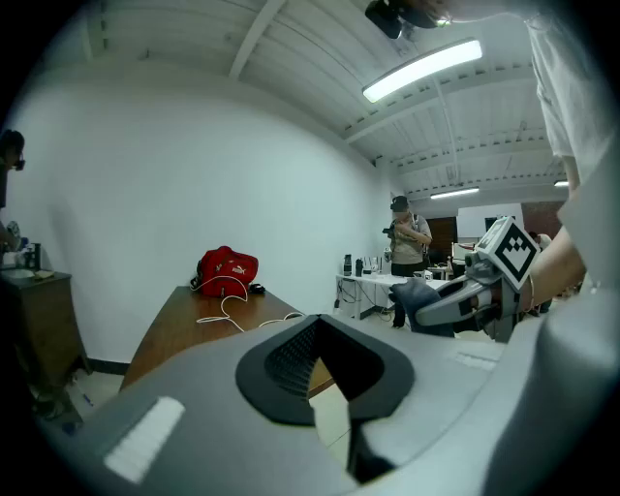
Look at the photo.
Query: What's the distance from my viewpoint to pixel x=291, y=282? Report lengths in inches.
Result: 53.3
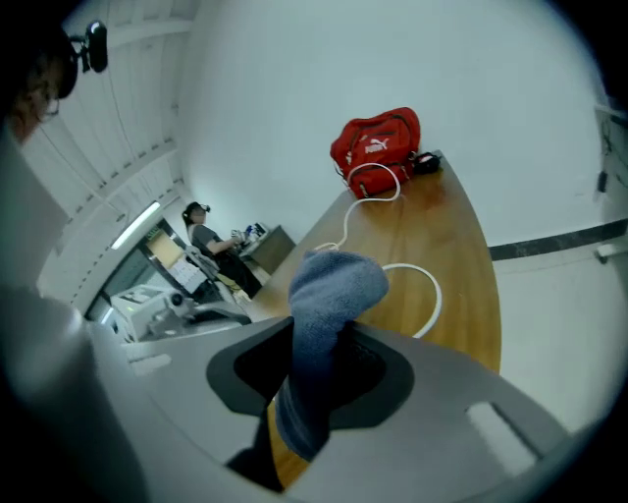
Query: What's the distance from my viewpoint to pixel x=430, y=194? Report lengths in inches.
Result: 12.0
